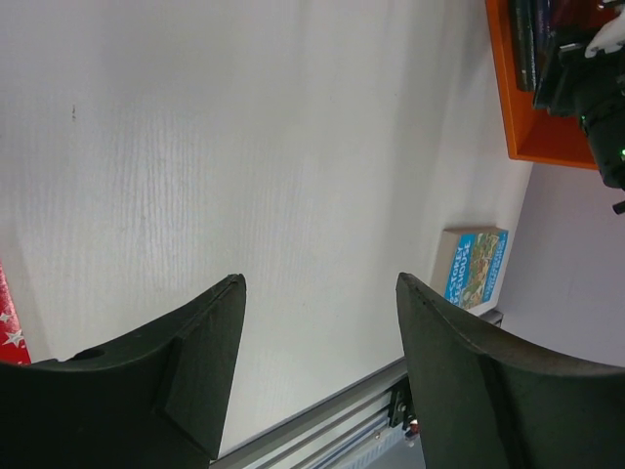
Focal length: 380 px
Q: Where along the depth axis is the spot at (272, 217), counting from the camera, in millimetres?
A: roughly 306 millimetres
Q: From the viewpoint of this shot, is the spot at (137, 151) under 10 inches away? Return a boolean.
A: true
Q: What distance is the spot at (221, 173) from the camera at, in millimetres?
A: roughly 263 millimetres
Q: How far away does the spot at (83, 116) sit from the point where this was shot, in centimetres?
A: roughly 19.7 centimetres
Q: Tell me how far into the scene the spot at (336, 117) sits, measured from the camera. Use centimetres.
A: roughly 32.5 centimetres
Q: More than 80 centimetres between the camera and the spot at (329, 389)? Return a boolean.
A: false
